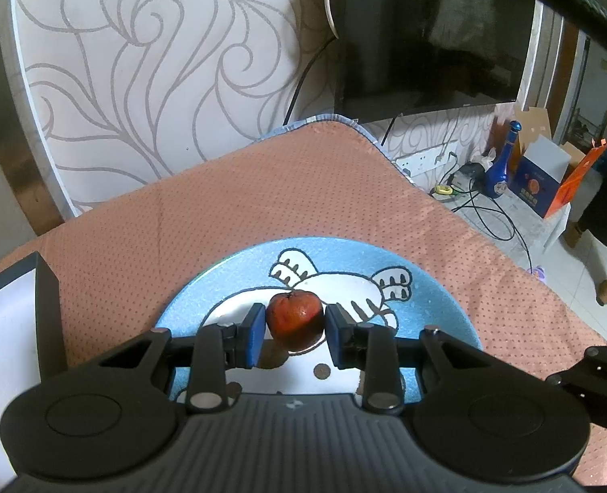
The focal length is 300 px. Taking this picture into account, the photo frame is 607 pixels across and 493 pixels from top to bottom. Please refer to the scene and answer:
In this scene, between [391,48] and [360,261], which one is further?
[391,48]

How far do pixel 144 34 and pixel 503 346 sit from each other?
1.719 ft

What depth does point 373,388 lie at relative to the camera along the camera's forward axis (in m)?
0.066

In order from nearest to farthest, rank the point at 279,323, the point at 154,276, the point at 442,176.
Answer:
1. the point at 279,323
2. the point at 154,276
3. the point at 442,176

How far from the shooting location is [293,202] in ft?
1.007

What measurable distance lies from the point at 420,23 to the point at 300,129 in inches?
12.76

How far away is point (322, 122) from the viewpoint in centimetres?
46.1

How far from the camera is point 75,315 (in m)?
0.196

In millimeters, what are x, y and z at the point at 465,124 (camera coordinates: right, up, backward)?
(568, 423, -877)

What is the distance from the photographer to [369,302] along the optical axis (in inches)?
8.31

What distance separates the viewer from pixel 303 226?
28.1cm

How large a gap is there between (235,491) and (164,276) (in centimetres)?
22.2

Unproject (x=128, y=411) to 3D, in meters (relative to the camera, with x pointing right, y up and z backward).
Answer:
(-0.038, -0.037, -0.051)

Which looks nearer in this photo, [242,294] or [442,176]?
[242,294]

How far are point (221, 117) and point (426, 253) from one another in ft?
1.213

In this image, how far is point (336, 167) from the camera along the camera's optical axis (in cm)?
36.2

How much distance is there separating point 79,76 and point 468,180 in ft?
3.739

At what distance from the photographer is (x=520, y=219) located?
898 millimetres

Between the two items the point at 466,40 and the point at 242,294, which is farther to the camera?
the point at 466,40

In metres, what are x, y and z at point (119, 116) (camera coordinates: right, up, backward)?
(-0.260, 0.184, -0.341)

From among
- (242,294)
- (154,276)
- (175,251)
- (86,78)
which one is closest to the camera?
(242,294)

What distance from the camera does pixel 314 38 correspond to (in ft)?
1.401

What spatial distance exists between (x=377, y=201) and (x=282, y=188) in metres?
0.104
